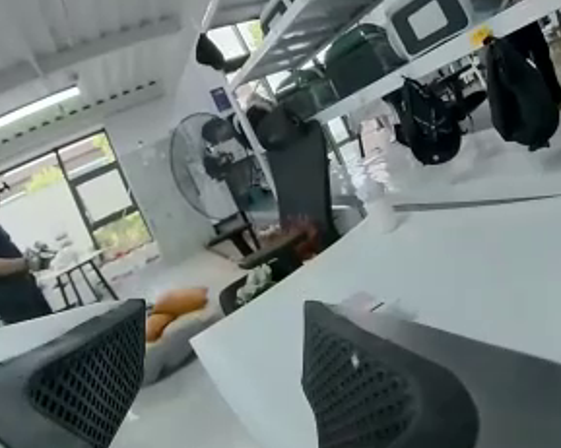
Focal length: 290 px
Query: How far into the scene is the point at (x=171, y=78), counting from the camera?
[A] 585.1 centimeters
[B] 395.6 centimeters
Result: B
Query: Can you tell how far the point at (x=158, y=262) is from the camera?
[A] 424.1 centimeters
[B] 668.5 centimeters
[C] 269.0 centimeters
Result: A
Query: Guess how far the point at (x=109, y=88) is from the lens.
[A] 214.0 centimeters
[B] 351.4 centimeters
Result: B
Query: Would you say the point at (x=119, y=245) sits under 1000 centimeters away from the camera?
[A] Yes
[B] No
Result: A
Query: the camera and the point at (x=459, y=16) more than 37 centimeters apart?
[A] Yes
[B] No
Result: A
